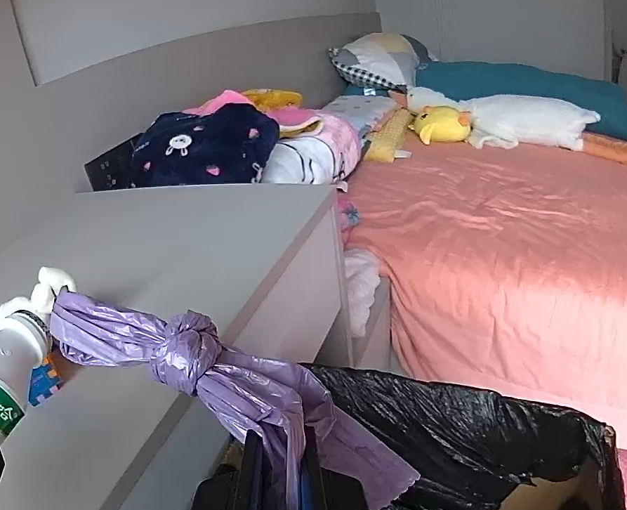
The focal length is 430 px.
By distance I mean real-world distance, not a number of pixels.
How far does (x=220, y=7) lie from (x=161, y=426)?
1147 mm

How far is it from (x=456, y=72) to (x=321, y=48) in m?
0.586

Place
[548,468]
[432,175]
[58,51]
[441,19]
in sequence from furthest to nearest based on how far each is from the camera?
1. [441,19]
2. [432,175]
3. [58,51]
4. [548,468]

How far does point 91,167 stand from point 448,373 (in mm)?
863

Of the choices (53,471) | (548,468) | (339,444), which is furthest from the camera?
(548,468)

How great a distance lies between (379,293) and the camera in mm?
846

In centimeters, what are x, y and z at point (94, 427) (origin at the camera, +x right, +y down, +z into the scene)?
(-14.7, 11.1, 24.4)

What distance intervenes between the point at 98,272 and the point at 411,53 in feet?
6.180

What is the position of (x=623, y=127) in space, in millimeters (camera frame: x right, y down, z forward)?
(1264, -588, 1380)

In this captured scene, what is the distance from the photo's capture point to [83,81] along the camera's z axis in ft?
2.228

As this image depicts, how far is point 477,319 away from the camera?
839mm

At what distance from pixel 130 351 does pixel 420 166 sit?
1.244m

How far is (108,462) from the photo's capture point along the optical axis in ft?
0.719

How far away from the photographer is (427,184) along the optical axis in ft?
3.809

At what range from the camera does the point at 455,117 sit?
142.0cm

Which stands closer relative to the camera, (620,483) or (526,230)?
(620,483)

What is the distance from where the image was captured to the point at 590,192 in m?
1.072

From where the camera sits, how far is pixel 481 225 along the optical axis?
95.6 cm

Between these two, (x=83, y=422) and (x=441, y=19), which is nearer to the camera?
(x=83, y=422)

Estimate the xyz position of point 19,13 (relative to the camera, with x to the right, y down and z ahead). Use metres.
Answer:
(-0.468, -0.439, 0.516)

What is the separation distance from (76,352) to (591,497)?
1.236ft

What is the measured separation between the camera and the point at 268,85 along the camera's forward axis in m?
1.324

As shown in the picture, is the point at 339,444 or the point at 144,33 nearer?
the point at 339,444
